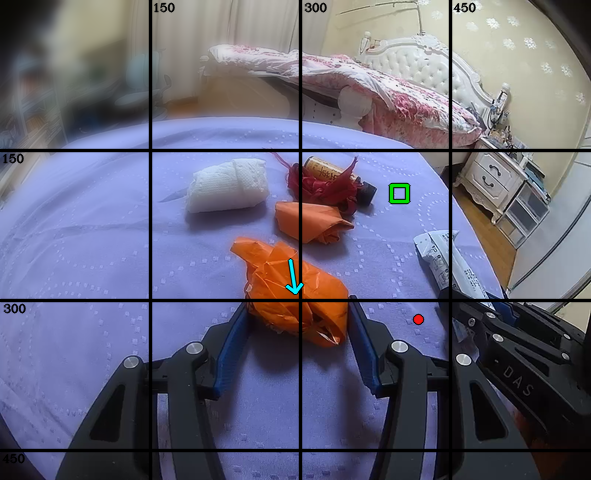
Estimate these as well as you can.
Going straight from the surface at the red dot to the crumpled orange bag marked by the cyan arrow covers 0.10 m.
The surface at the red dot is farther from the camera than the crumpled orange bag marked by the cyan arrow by 0.04 m.
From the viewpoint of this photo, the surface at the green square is 0.22 m away.
